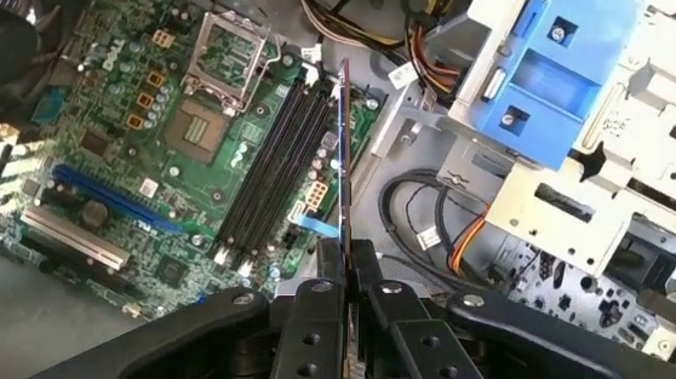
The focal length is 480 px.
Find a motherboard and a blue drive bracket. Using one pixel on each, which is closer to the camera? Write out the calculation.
Motherboard: at (172, 176), depth: about 37.2 cm
Blue drive bracket: at (568, 39), depth: about 20.8 cm
Comparison: 20.8 < 37.2
Answer: blue drive bracket
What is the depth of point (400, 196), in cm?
38.2
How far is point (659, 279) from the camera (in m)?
0.225
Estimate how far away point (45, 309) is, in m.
0.348
